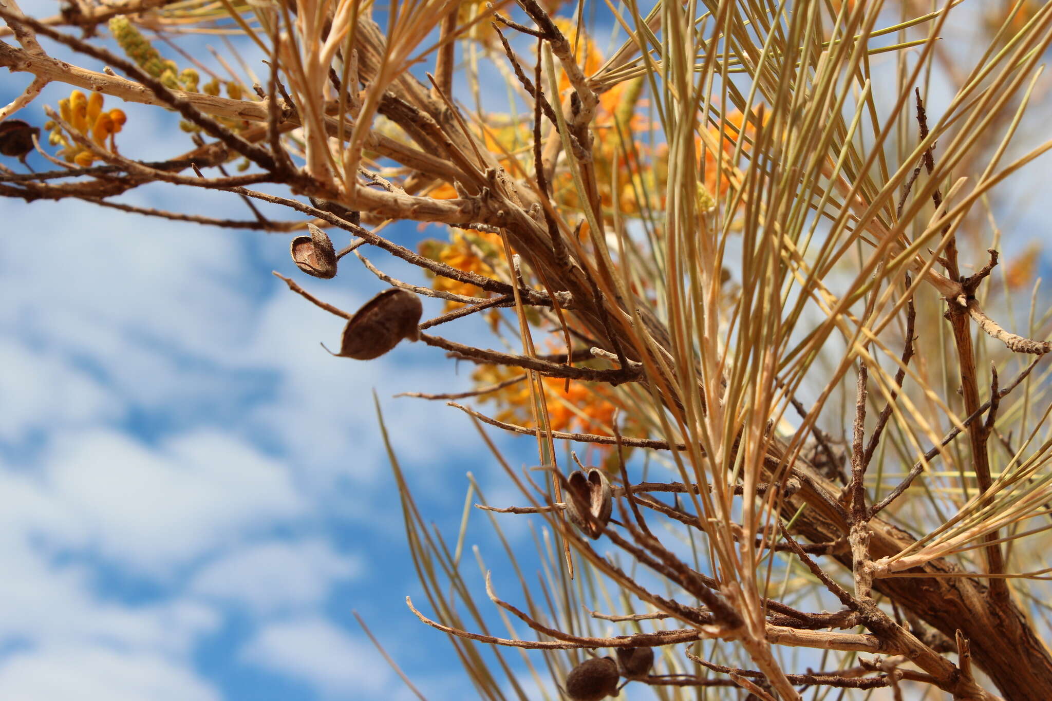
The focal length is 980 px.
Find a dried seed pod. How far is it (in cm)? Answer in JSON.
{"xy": [381, 325], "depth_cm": 19.1}
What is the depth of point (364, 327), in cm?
19.0
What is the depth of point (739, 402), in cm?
20.3
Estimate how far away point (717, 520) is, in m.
0.197
